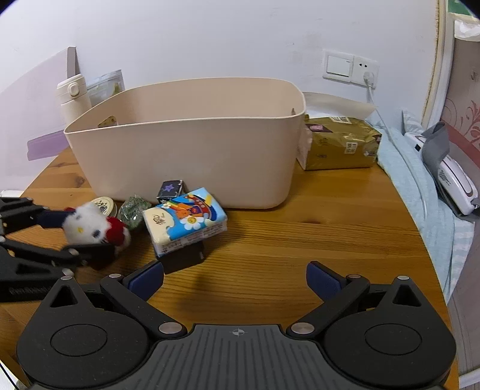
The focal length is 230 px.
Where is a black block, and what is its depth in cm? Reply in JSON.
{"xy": [184, 259], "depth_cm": 19.9}
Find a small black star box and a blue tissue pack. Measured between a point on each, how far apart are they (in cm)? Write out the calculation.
Small black star box: pixel (170, 191), depth ≈ 21.6 cm
Blue tissue pack: pixel (184, 220), depth ≈ 18.2 cm
Gap across the image ≈ 3.6 cm
Depth gap = 21.6 − 18.2 = 3.4 cm
Total distance = √(gap across the image² + depth gap²) = √(3.6² + 3.4²) = 5.0 cm
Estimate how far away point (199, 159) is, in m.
0.204
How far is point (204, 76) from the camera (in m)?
0.552
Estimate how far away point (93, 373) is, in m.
0.033
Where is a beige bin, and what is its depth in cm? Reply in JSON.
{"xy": [186, 144], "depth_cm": 19.1}
